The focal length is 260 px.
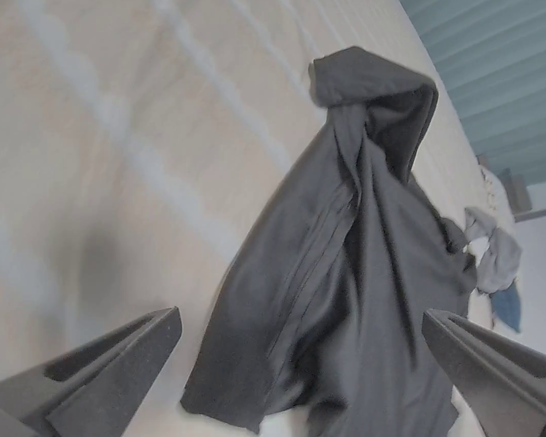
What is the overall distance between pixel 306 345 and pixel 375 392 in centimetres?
10.5

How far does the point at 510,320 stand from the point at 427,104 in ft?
2.857

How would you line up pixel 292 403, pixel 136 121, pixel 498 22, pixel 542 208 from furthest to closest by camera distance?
pixel 542 208
pixel 498 22
pixel 292 403
pixel 136 121

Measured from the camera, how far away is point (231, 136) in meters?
0.159

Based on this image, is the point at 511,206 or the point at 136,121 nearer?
the point at 136,121

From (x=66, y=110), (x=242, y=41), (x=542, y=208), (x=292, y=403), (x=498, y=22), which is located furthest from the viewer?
(x=542, y=208)

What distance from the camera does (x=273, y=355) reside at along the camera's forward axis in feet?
0.484

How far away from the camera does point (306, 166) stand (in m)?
0.193

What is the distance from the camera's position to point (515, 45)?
84.7 centimetres

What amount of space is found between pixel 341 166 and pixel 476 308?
0.605m

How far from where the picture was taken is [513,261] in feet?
1.695

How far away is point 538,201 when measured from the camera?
1230 mm

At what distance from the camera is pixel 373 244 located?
23.8 cm

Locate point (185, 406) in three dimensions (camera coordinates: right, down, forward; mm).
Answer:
(-43, 91, 112)

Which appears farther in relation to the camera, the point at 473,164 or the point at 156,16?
the point at 473,164

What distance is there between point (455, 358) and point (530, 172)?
209.6 centimetres

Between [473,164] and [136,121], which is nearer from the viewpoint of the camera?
[136,121]

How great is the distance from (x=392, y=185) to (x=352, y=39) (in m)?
0.225

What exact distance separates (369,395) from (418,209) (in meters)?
0.248

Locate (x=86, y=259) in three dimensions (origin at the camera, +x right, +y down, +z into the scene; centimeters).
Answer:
(-7.9, 1.9, 10.1)

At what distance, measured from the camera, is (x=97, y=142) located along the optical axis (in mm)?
108

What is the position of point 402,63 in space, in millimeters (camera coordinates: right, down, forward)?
(293, -350, 494)

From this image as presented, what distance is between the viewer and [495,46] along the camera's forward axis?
35.93 inches
